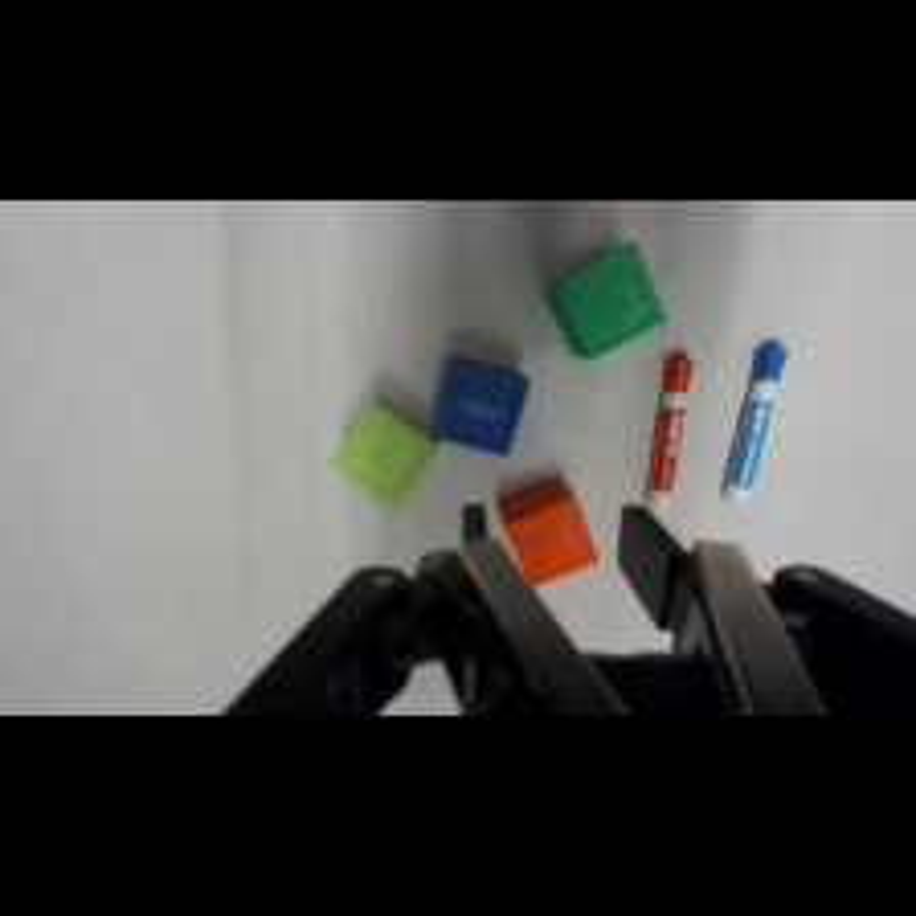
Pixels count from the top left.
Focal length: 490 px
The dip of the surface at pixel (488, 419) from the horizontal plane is 2°.
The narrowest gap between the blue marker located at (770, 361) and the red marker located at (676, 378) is 1.8 in.
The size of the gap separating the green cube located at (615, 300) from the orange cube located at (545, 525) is 3.8 in.
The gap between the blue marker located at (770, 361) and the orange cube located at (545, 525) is 4.8 in.
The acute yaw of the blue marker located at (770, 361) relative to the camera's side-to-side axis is 84°.
